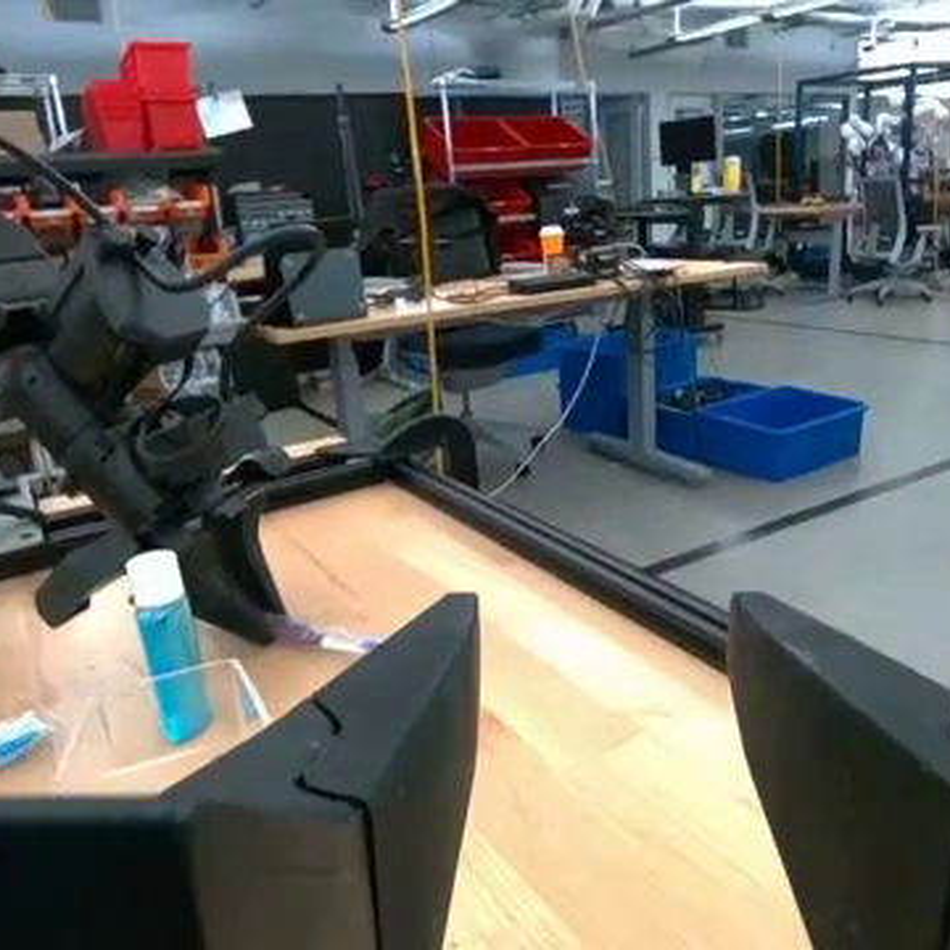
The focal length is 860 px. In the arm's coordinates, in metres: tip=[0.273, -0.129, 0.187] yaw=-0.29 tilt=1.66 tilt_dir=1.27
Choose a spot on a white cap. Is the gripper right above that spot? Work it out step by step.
White cap: pixel (151, 568)
Spot straight below the gripper: below the picture
Error right in the picture: about -0.196 m
Error up in the picture: about 0.280 m
Picture right, in the arm's axes = (cos(yaw), sin(yaw)) = (cos(-0.29), sin(-0.29)) = (0.958, -0.286)
Picture up, in the arm's axes = (-sin(yaw), cos(yaw)) = (0.286, 0.958)
Move = error right * picture right + error up * picture up = -0.196 * (0.958, -0.286) + 0.280 * (0.286, 0.958) = (-0.108, 0.324) m
New position = tip + move = (0.273, -0.129) + (-0.108, 0.324) = (0.165, 0.195) m
Length of the move = sqrt((-0.108)^2 + 0.324^2) = 0.342 m
Lined up (within 0.02 m)? 0.342 >= 0.02, so no
